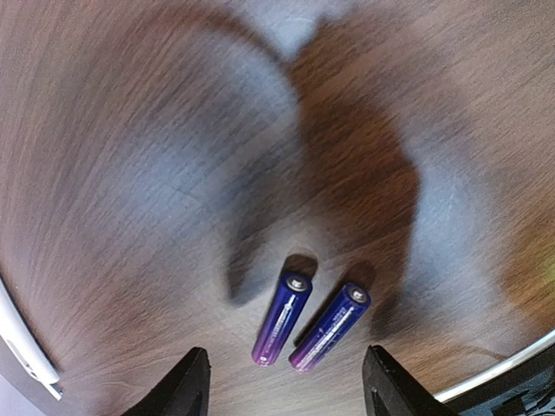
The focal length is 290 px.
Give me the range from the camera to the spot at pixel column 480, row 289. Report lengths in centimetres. 8 centimetres
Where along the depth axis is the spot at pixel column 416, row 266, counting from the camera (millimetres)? 84 millimetres
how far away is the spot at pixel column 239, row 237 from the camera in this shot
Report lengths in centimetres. 9 centimetres
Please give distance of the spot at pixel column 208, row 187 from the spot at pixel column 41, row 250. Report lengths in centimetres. 11 centimetres
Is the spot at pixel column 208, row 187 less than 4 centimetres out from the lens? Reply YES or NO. NO
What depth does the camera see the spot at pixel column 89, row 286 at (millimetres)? 118 millimetres
